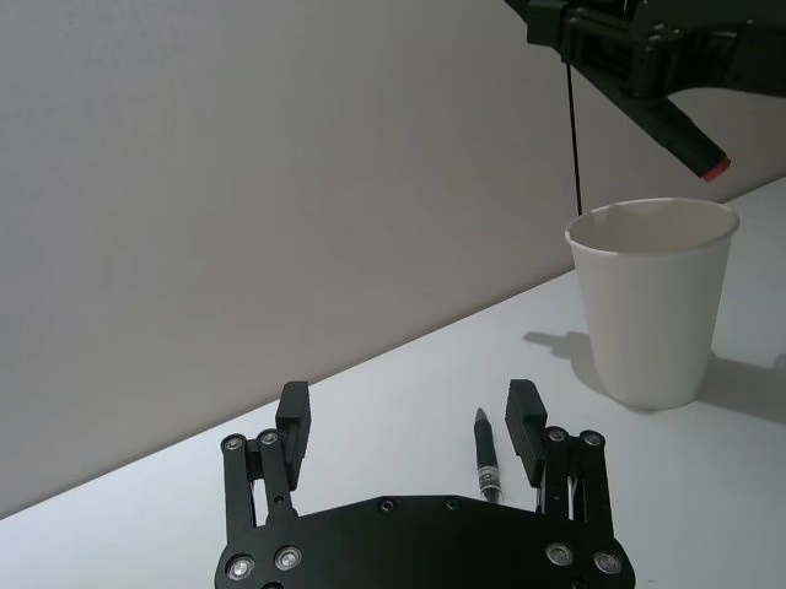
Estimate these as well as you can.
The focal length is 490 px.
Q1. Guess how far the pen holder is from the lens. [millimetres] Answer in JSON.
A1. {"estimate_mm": 270}

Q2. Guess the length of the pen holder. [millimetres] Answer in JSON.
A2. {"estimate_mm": 134}

